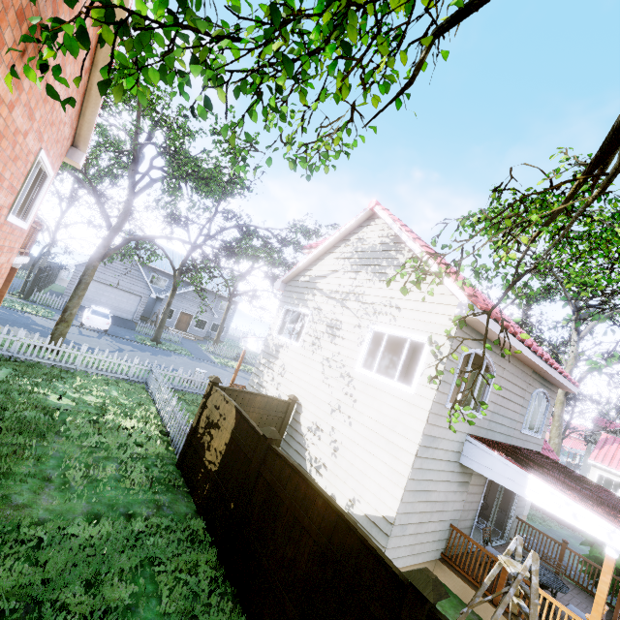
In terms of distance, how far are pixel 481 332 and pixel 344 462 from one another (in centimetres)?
481

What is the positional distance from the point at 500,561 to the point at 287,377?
733 centimetres

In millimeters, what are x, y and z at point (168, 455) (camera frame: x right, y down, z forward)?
(-3967, 4075, 8664)

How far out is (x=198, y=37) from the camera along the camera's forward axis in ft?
8.04

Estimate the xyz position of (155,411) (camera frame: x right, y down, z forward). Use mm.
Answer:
(-5713, 3743, 11461)

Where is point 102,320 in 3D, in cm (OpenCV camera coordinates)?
(-1476, 72, 2202)

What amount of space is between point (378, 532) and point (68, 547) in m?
5.74

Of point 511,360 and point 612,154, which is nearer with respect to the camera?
point 612,154

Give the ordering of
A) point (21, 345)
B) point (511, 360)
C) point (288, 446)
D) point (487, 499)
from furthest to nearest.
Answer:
point (21, 345) → point (487, 499) → point (288, 446) → point (511, 360)

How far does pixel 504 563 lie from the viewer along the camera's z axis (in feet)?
18.8

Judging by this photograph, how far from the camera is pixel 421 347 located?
36.0 ft

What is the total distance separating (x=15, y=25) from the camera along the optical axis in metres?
3.04

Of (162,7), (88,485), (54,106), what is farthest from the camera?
(88,485)

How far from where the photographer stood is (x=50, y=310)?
22.9m

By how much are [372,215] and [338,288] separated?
279 cm

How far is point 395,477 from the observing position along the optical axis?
6.94 metres

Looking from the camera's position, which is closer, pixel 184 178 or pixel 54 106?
pixel 54 106

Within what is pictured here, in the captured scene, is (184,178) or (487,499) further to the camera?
(184,178)

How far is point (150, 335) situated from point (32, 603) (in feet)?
88.0

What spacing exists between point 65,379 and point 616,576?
18547 millimetres

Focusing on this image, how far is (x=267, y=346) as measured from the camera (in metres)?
13.0

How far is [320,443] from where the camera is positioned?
29.4ft

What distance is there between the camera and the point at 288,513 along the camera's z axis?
16.0ft
